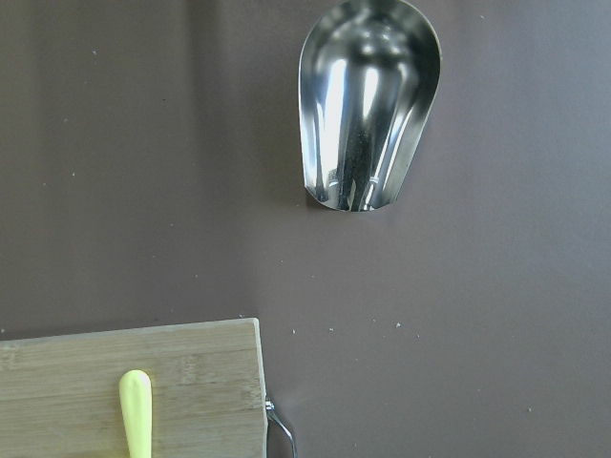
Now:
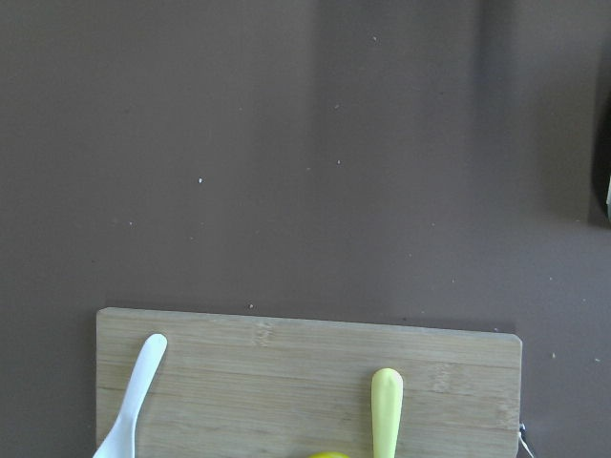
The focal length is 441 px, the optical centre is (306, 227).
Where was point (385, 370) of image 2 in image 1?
[130, 372]
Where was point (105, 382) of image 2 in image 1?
out of view
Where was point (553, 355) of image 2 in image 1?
[293, 331]
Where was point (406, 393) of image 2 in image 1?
[156, 391]
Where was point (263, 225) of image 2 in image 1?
[6, 246]
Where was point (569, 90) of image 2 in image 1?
[273, 88]
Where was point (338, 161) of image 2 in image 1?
[73, 174]
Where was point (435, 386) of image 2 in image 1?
[184, 380]
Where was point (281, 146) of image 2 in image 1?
[14, 165]
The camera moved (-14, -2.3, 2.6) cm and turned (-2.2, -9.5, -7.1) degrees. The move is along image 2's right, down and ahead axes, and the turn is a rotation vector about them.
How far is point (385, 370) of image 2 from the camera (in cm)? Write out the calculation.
Same point in image 1: (130, 372)
Lens distortion: small
Without the rotation = (130, 372) rotated by (2.2, 9.5, 7.1) degrees = (197, 329)
Parallax in x = 197 - 385 = -188 px
Pixels from centre = 197 - 306 = -109 px
Depth = (focal length * move right - pixels from centre * move ahead) / parallax = (441 * (-14) - (-109) * 2.6) / (-188) = (-6174 - (-283.4)) / (-188) = -5890.6 / (-188) = 31.3 cm
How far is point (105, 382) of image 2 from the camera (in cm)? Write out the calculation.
Same point in image 1: out of view, so can't triangulate
Depth: about 36.2 cm
